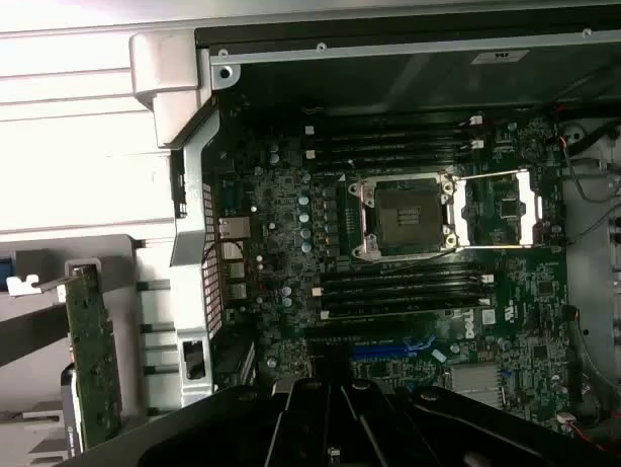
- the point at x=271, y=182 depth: 0.349 metres
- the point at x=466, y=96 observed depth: 0.322 metres
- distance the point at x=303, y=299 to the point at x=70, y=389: 0.191 metres
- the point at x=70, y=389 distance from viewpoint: 0.287 metres
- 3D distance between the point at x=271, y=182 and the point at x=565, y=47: 0.226 metres
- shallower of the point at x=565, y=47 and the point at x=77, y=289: the point at x=565, y=47
